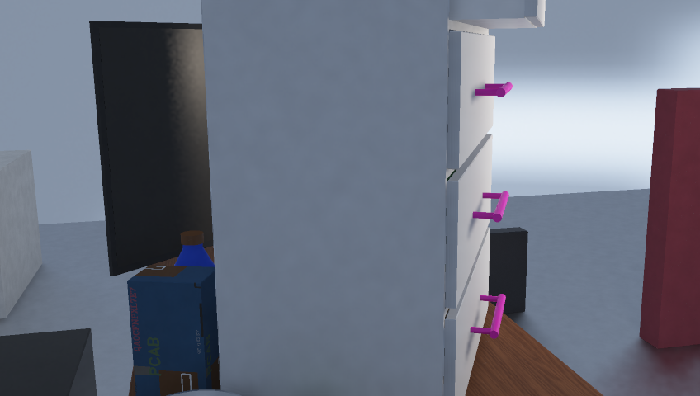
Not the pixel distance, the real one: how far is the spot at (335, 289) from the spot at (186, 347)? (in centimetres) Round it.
Around 21 centimetres
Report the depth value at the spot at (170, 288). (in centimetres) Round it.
Around 86 centimetres
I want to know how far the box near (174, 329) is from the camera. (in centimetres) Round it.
Around 87 centimetres
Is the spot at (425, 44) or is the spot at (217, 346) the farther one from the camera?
The spot at (217, 346)
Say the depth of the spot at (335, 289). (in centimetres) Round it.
Around 79 centimetres
